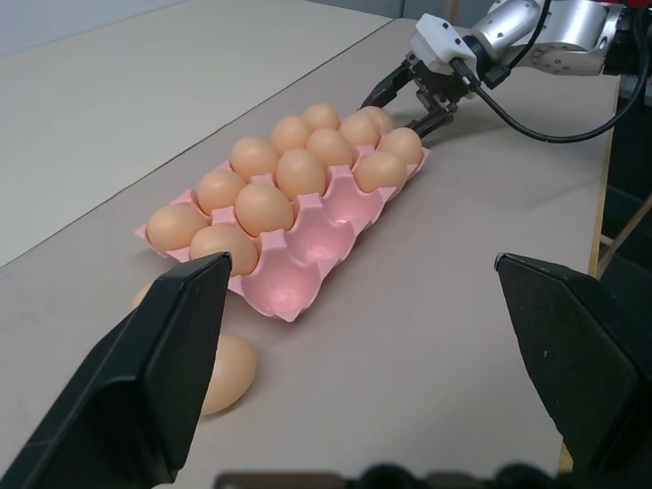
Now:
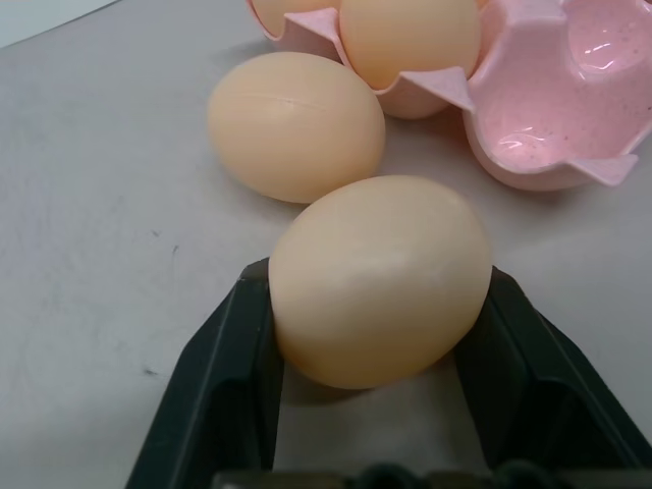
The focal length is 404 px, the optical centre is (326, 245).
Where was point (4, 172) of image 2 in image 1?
[25, 344]
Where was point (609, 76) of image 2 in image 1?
[309, 264]
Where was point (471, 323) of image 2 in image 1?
[240, 380]
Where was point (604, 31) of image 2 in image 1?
[317, 235]
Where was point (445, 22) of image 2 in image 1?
[234, 256]
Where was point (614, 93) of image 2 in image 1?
[311, 272]
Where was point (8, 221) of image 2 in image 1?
[34, 370]
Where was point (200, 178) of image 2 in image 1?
hidden
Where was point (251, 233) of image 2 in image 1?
hidden
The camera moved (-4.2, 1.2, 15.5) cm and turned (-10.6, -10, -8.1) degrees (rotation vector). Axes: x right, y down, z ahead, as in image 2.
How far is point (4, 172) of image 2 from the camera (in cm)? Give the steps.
In image 1: (25, 344)
Lens distortion: small
Without the rotation = (25, 344) rotated by (10.6, 10, 8.1) degrees = (122, 228)
Disparity in x = 122 - 4 = 118 px
Pixels from centre = 122 - 326 = -204 px
Depth = (focal length * move right - pixels from centre * move ahead) / disparity = (404 * (-4.2) - (-204) * 15.5) / 118 = (-1696.8 - (-3162)) / 118 = 1465.2 / 118 = 12.4 cm
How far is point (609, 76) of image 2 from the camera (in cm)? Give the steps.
In image 1: (309, 264)
Lens distortion: small
Without the rotation = (309, 264) rotated by (10.6, 10, 8.1) degrees = (383, 191)
Disparity in x = 383 - 609 = -226 px
Pixels from centre = 383 - 326 = 57 px
Depth = (focal length * move right - pixels from centre * move ahead) / disparity = (404 * (-4.2) - 57 * 15.5) / (-226) = (-1696.8 - 883.5) / (-226) = -2580.3 / (-226) = 11.4 cm
